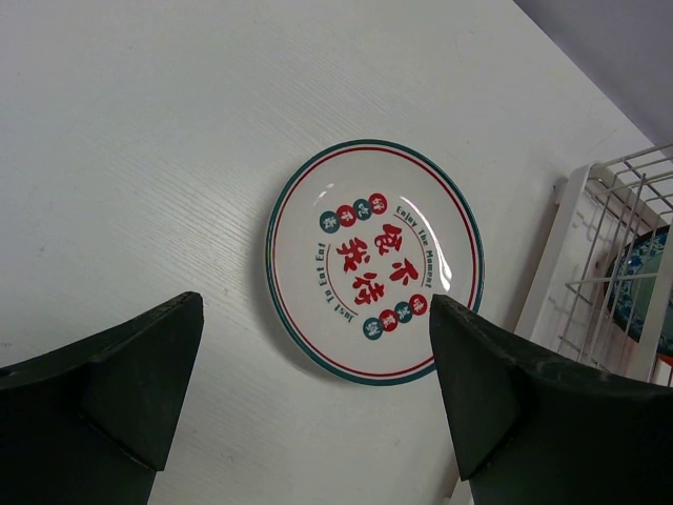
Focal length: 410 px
what is distance of pixel (552,40) to the camera
=> Roughly 511 mm from the viewpoint.
Find the depth of pixel (546,244).
=> Maybe 429 mm.
i need the depth for pixel (374,130)
=> I'd say 387 mm.
